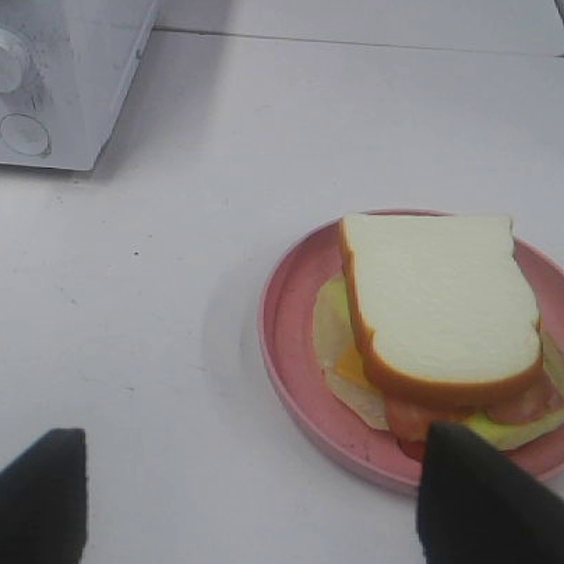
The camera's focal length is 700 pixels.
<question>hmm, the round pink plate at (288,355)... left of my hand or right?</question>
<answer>right</answer>
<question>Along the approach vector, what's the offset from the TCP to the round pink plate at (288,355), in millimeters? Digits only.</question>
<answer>286</answer>
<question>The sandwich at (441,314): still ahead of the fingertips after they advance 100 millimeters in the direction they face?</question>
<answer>Yes.</answer>
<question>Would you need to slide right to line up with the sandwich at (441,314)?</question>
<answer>Yes.</answer>
